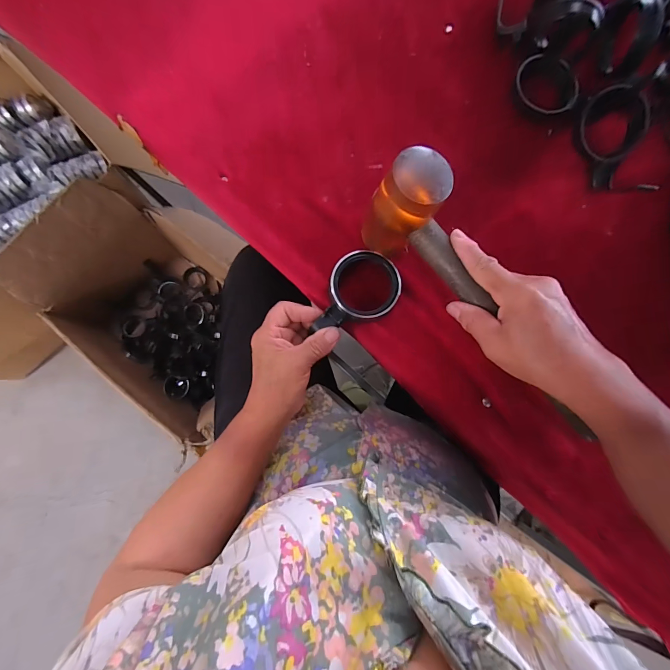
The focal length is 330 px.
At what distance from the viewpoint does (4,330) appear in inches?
33.79

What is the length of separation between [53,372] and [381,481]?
115.9 cm

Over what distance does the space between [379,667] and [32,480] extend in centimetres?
133.1

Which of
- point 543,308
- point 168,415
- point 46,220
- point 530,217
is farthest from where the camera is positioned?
point 168,415

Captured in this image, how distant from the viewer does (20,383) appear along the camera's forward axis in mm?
1001

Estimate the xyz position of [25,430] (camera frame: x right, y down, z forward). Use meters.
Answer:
(-0.946, 0.291, 1.021)

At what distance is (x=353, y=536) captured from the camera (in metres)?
0.226

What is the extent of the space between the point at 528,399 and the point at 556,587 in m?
0.165

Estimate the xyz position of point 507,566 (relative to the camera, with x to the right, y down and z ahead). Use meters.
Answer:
(0.116, 0.155, 0.224)

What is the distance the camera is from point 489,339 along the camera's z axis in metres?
0.276

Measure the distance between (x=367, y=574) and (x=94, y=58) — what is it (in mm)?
613

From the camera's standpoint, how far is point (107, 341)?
38.58 inches

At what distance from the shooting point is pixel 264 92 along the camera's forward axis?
1.263ft

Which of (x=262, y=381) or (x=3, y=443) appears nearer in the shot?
(x=262, y=381)

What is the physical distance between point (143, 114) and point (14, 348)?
89.3 cm

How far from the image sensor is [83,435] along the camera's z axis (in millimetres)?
1057

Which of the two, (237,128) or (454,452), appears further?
(454,452)

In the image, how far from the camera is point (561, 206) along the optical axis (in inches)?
14.96

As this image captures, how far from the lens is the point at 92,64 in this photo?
16.03 inches

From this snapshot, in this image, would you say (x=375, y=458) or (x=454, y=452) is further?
(x=454, y=452)

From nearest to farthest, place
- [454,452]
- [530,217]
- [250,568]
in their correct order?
[250,568] → [530,217] → [454,452]

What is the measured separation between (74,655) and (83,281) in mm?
884

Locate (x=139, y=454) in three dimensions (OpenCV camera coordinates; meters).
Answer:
(-0.638, 0.390, 1.092)
